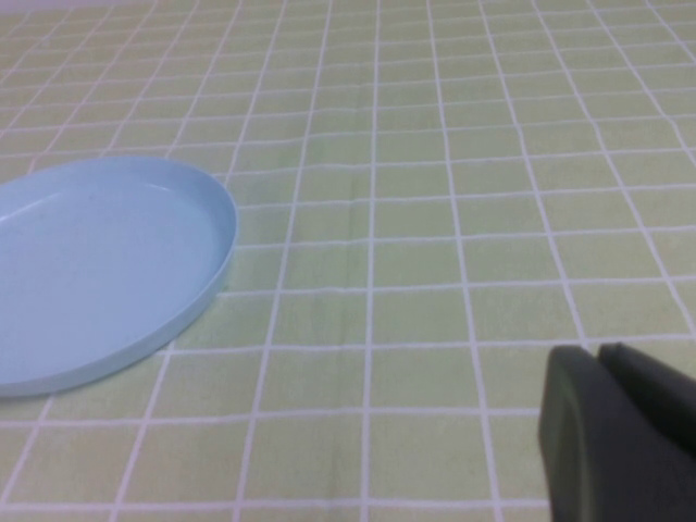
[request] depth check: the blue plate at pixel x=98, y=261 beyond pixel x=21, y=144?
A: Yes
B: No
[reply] B
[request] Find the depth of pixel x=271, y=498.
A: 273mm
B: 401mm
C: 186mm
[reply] A
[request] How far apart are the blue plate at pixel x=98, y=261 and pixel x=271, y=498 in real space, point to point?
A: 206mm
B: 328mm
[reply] A
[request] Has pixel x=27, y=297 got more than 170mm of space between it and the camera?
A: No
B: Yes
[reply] B
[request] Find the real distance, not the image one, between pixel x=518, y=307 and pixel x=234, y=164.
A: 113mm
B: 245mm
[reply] B
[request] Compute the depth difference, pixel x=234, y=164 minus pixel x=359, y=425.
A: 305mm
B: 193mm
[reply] B
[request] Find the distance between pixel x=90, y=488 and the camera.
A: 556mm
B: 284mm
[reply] B
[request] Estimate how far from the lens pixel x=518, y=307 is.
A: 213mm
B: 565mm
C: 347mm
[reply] C
